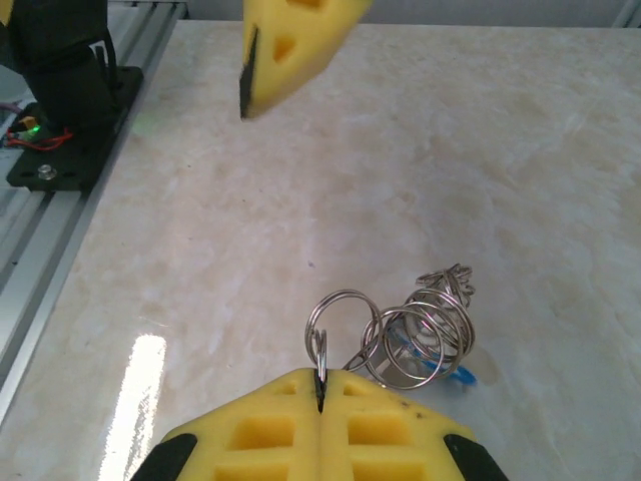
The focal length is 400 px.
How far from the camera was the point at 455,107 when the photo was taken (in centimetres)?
44.1

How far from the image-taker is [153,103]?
1.384ft

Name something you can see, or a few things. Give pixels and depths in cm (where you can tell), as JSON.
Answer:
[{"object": "blue scrap", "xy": [463, 377], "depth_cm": 23.7}, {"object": "thin silvery wire split ring", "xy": [316, 341]}, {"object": "marbled beige tabletop", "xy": [451, 150], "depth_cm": 39.0}]

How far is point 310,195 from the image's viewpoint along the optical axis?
342mm

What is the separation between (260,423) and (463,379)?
19.9 centimetres

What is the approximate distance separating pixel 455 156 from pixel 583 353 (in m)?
0.206

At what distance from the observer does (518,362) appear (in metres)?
0.252

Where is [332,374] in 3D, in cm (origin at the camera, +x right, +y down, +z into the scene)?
(0.2, 2.9, 8.7)

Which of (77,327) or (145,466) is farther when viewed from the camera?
(77,327)

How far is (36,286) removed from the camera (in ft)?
0.901

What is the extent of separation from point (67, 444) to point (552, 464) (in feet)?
0.874

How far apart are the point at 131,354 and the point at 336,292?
0.454ft

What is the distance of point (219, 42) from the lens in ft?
1.705

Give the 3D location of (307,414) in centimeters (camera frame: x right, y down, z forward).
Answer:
(-0.2, 3.0, 7.0)

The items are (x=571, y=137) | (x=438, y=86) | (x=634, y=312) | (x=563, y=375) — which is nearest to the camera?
(x=563, y=375)

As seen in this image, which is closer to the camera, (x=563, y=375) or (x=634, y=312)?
(x=563, y=375)

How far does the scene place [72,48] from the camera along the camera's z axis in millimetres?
318

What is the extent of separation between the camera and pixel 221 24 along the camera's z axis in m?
0.554
